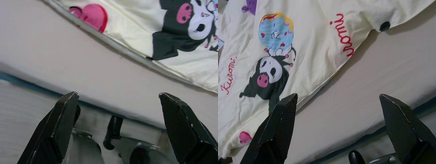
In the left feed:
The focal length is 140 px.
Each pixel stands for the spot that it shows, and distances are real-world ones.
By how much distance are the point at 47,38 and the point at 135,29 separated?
0.561ft

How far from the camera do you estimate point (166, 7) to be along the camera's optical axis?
284mm

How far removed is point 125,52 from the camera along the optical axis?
305 millimetres

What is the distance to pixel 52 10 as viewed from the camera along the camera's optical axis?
0.838 feet

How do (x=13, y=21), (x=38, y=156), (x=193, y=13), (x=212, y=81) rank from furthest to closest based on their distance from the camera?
(x=212, y=81), (x=193, y=13), (x=13, y=21), (x=38, y=156)

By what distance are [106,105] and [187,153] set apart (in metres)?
0.263

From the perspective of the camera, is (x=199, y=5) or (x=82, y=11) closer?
(x=82, y=11)

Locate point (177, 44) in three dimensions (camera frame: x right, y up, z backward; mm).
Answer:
(151, 84, -313)

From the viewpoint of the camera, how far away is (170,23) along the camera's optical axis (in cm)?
29.8

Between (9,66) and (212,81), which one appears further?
(212,81)

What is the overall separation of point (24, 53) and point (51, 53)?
48 mm

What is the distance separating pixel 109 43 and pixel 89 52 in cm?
4.8

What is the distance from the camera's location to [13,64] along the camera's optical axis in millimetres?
258

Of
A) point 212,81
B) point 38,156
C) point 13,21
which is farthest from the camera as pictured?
point 212,81

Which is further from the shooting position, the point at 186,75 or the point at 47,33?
the point at 186,75

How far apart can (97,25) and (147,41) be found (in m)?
0.108

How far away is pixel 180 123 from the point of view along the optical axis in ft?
0.260

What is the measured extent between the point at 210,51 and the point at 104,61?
0.882ft

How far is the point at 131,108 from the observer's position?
350 mm

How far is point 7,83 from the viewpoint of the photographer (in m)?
0.565

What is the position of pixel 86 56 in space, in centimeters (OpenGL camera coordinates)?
(-5.0, 5.4, -29.0)

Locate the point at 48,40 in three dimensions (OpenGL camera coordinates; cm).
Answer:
(-11.8, 8.0, -26.5)

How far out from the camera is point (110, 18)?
0.256 meters
